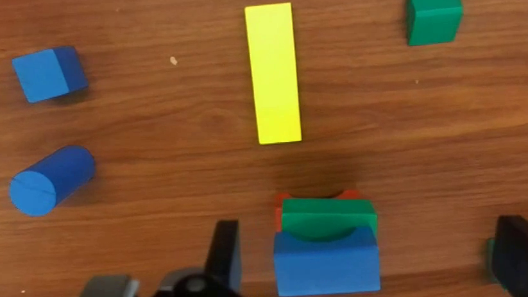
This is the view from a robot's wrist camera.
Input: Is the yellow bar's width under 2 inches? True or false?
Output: True.
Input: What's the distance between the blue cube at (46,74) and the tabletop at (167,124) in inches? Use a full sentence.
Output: The Euclidean distance from the blue cube to the tabletop measures 3.2 inches.
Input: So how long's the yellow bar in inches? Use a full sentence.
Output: The true length of the yellow bar, not its pixel size, is 3.5 inches.
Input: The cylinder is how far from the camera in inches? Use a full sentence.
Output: The z-distance from the camera to the cylinder is 11.6 inches.
